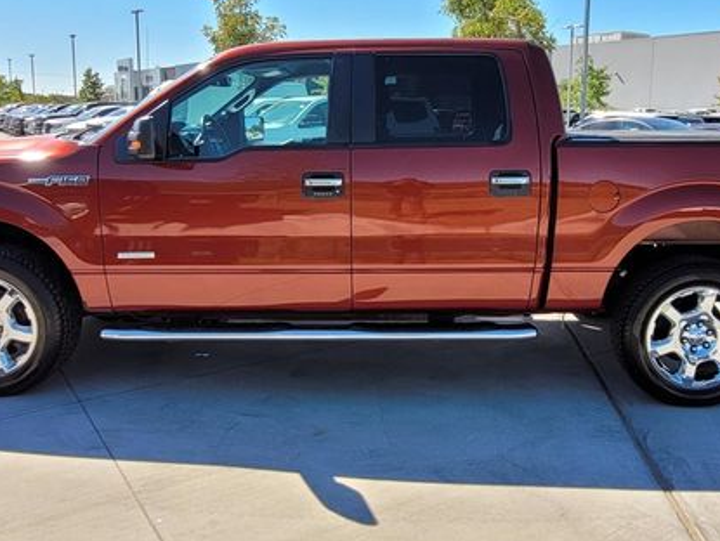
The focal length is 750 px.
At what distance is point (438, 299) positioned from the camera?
422cm

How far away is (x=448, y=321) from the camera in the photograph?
4.31 metres

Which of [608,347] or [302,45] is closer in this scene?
[302,45]

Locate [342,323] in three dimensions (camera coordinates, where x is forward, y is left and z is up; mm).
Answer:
(4246, 94, -293)

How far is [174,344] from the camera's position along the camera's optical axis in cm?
547

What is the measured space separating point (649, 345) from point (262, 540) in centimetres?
237

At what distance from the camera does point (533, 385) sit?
15.0 feet

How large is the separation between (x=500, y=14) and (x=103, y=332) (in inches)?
632

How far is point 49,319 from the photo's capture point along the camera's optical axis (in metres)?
4.32

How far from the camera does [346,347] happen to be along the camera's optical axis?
17.5ft

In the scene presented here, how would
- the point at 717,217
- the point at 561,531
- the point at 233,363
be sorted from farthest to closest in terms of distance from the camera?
1. the point at 233,363
2. the point at 717,217
3. the point at 561,531

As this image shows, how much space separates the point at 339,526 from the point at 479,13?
58.1 ft

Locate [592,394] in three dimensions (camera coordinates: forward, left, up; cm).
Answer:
(441, -138, -73)

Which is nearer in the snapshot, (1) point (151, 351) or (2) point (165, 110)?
(2) point (165, 110)

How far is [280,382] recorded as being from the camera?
184 inches

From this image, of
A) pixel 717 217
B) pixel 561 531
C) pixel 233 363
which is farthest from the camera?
pixel 233 363

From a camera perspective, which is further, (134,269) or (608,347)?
(608,347)

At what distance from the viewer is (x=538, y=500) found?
129 inches

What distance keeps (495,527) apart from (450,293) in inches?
57.0

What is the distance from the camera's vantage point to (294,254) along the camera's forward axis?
4142 mm

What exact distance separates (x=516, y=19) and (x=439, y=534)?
1708cm

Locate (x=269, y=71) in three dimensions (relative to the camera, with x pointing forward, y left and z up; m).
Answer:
(4.21, 0.51, 1.12)

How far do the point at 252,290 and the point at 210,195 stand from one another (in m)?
0.58
